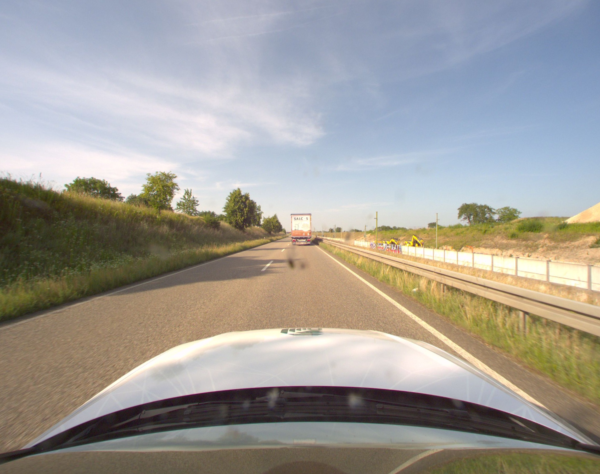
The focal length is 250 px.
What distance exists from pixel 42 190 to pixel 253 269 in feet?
37.8

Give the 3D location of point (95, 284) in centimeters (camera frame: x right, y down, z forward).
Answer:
(-579, 131, 717)

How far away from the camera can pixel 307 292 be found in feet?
21.8

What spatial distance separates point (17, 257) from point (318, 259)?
12847mm

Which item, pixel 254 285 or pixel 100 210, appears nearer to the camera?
pixel 254 285

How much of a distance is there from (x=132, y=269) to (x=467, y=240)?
70180mm

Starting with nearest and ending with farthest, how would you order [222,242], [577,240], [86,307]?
[86,307]
[222,242]
[577,240]

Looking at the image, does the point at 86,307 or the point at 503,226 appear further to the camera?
the point at 503,226

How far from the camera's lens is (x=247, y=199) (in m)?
48.8

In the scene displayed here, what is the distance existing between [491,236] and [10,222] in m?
72.5

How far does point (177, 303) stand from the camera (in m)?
5.75

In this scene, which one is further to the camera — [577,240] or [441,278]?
[577,240]

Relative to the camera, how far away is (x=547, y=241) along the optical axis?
158 ft

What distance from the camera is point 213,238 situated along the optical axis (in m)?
28.9

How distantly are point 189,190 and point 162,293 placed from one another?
2875 inches

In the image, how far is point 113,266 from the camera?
9551 mm

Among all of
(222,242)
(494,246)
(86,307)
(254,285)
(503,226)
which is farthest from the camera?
(503,226)

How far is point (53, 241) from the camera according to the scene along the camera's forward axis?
33.4ft

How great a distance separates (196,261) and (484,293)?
516 inches

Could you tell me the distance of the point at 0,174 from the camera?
12231 millimetres

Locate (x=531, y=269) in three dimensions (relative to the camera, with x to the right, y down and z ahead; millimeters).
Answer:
(17440, 2398, 19347)

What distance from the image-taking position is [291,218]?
31.1m

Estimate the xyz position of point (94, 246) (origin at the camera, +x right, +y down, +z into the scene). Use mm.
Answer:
(-9747, 410, 11922)
